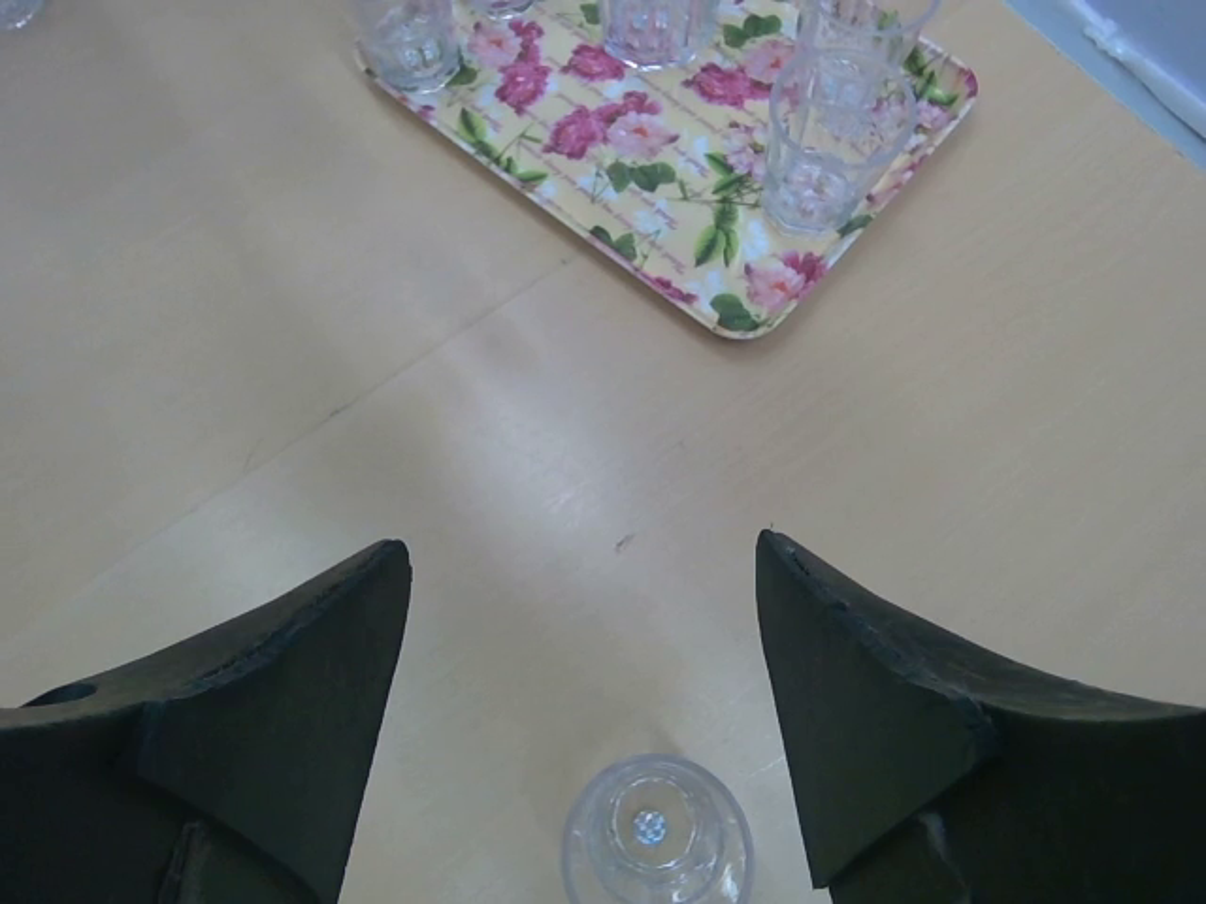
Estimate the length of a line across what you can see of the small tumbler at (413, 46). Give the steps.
True size ≈ 5.5 cm
Edges: (362, 46), (458, 46)
Size in the image = 458 − 362 = 96 px
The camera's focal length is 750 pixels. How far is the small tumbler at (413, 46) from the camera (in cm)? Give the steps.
Distance from the camera = focal length × true size / size in the image = 750 × 5.5 / 96 = 43.0 cm
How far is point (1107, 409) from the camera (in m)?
0.355
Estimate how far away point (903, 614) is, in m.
0.100
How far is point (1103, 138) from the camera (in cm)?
40.0
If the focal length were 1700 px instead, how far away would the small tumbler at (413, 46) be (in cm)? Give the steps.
Distance from the camera = focal length × true size / size in the image = 1700 × 5.5 / 96 = 97.4 cm
